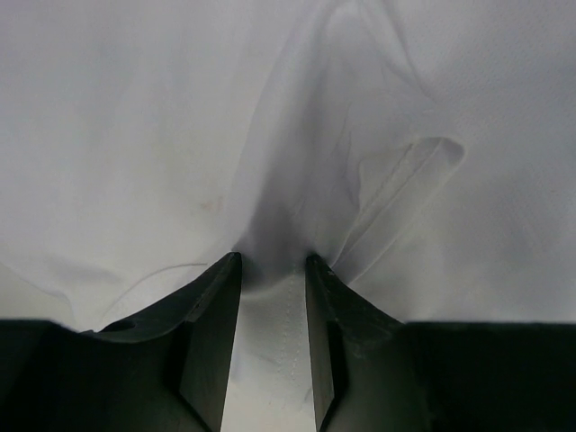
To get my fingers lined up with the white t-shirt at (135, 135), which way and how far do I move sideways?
left 57 millimeters

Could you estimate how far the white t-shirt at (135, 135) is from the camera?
145 millimeters

